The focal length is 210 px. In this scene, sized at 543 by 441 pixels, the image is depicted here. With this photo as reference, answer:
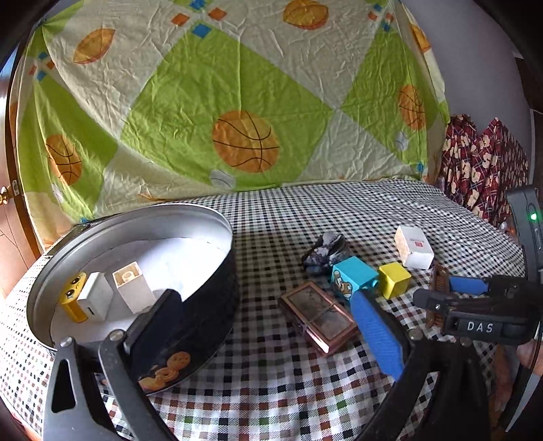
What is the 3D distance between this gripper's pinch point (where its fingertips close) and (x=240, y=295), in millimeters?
86

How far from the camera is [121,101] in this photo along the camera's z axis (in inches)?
12.68

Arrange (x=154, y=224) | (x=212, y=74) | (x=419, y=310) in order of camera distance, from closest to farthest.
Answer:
(x=419, y=310), (x=154, y=224), (x=212, y=74)

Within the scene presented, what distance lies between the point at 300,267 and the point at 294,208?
0.188 meters

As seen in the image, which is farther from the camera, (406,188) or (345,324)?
(406,188)

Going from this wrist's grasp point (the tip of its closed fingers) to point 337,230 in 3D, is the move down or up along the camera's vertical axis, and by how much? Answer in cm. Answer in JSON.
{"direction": "up", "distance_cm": 3.7}

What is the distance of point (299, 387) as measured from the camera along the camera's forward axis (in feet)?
0.386

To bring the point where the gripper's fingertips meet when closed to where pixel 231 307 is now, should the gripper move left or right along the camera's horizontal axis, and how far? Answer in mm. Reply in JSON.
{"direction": "left", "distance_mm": 29}

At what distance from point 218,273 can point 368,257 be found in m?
0.202

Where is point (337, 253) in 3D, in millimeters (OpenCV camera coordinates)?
(78, 24, 215)

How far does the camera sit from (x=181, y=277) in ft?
0.755

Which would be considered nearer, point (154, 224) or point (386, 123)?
point (154, 224)

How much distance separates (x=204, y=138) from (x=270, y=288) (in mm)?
367

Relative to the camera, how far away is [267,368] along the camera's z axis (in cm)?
13.5

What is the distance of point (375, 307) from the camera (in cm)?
8.6

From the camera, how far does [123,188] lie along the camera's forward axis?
0.437 meters

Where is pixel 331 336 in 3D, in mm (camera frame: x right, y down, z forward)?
(51, 81, 141)

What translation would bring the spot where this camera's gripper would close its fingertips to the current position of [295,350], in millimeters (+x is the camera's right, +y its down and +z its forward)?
(24, 61, 17)

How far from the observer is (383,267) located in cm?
19.4

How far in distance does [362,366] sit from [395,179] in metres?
0.583

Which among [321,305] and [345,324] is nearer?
[345,324]

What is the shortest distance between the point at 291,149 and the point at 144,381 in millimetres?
505

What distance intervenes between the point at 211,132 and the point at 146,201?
0.243m

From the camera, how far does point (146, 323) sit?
7.1 cm

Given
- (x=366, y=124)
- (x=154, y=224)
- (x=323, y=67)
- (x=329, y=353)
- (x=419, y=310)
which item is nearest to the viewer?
(x=329, y=353)

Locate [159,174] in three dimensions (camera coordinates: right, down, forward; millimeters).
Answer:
(-262, -143, 451)

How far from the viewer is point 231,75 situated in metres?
0.360
